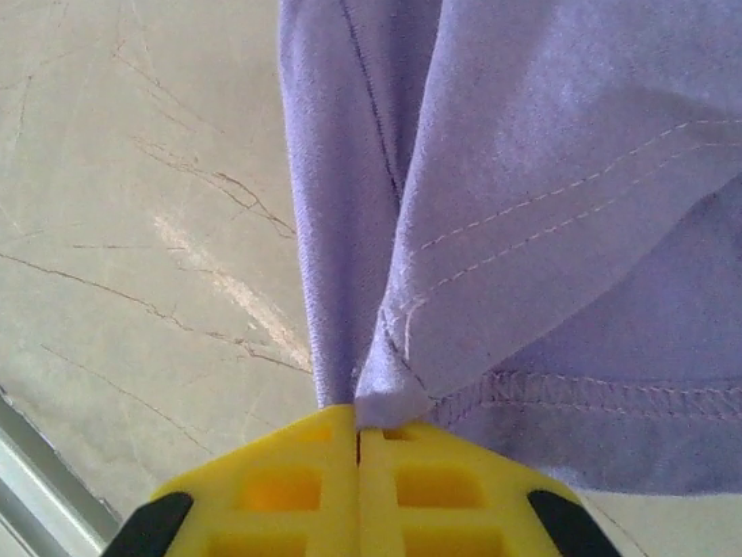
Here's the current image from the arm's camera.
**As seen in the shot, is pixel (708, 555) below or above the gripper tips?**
below

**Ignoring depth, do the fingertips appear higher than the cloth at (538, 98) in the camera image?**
no

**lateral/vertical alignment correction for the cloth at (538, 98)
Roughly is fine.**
1 in to the right, then 2 in up

